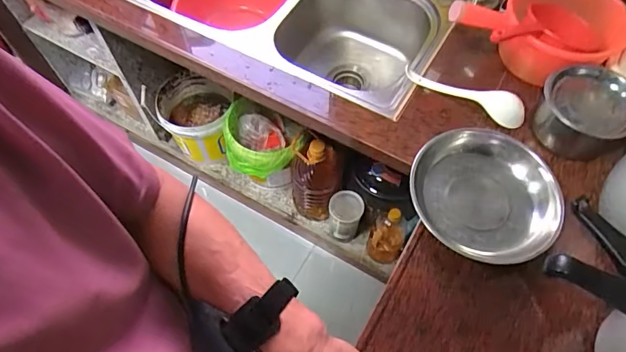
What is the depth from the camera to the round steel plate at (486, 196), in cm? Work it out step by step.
Opposite edges: (410, 197), (564, 197)
Actual span parallel to the image plane ≈ 24.7 cm
Apparent span = 564 - 410 = 154 px
Focal length ≈ 430 px
Depth = focal length × actual span / apparent span = 430 × 24.7 / 154 = 69.0 cm
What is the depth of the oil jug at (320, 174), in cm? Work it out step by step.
Opposite edges: (317, 138), (317, 220)
Actual span parallel to the image plane ≈ 25.9 cm
Apparent span = 220 - 138 = 82 px
Depth = focal length × actual span / apparent span = 430 × 25.9 / 82 = 135.8 cm
